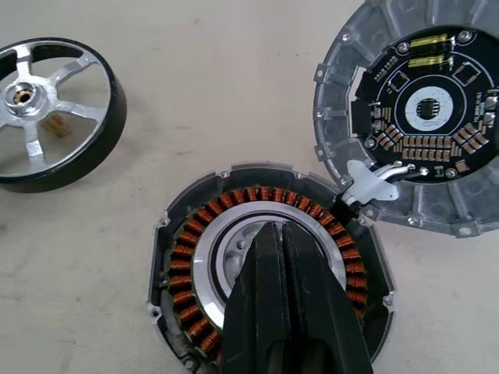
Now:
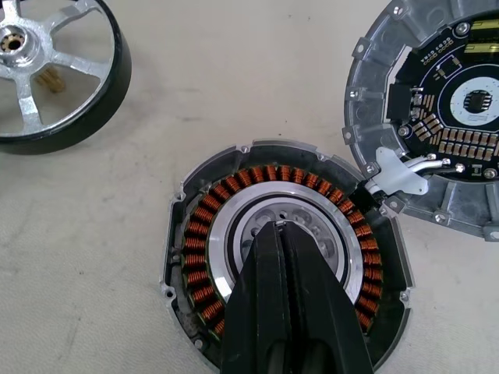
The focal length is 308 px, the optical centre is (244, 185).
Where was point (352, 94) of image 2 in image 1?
[319, 114]
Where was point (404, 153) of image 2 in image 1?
[372, 163]
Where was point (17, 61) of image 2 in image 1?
[26, 111]
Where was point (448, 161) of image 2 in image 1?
[413, 166]
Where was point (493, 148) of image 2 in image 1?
[449, 149]
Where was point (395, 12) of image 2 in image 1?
[345, 39]
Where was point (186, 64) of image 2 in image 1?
[177, 105]
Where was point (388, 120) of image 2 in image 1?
[355, 135]
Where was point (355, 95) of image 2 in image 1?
[322, 115]
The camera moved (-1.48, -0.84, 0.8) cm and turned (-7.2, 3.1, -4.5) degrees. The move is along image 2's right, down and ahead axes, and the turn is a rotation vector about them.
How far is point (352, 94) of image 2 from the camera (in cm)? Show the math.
Same point in image 1: (319, 114)
Lens distortion: small
Corrected for the turn = (319, 114) rotated by (7.2, -3.1, 4.5) degrees = (311, 79)
Parallax in x = 311 - 352 = -41 px
Pixels from centre = 311 - 244 = 67 px
Depth = (focal length · move right - pixels from centre · move ahead) / parallax = (308 · (-1.48) - 67 · 0.8) / (-41) = (-455.84 - 53.6) / (-41) = -509.44 / (-41) = 12.4 cm
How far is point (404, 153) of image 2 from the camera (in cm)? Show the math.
Same point in image 1: (372, 163)
Lens distortion: small
Corrected for the turn = (372, 163) rotated by (7.2, -3.1, 4.5) degrees = (357, 134)
Parallax in x = 357 - 404 = -47 px
Pixels from centre = 357 - 244 = 113 px
Depth = (focal length · move right - pixels from centre · move ahead) / parallax = (308 · (-1.48) - 113 · 0.8) / (-47) = (-455.84 - 90.4) / (-47) = -546.24 / (-47) = 11.6 cm
